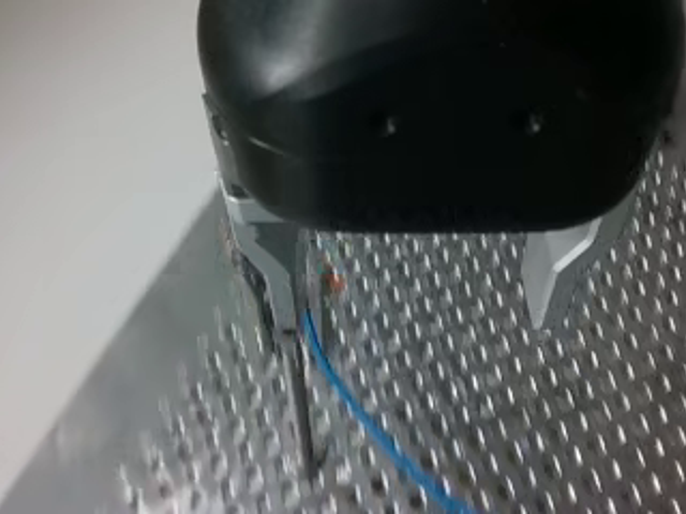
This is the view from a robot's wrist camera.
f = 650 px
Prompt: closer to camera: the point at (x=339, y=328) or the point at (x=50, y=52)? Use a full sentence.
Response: Between the point at (x=339, y=328) and the point at (x=50, y=52), the one closer to the camera is the point at (x=339, y=328).

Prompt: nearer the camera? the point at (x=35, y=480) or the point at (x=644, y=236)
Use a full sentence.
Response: Between the point at (x=35, y=480) and the point at (x=644, y=236), the one closer to the camera is the point at (x=35, y=480).

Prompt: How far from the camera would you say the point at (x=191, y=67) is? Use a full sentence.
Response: In this image, the depth of the point at (x=191, y=67) is roughly 55.5 cm.

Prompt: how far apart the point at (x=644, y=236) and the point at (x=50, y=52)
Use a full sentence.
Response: The real-world distance between the point at (x=644, y=236) and the point at (x=50, y=52) is approximately 49.2 cm.

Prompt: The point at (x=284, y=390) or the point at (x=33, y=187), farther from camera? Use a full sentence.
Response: Checking the point at (x=284, y=390) against the point at (x=33, y=187), the farther from the camera turns out to be the point at (x=33, y=187).

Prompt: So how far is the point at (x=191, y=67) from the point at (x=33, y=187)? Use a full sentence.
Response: A string stretched from the point at (x=191, y=67) to the point at (x=33, y=187) would measure 16.7 cm.

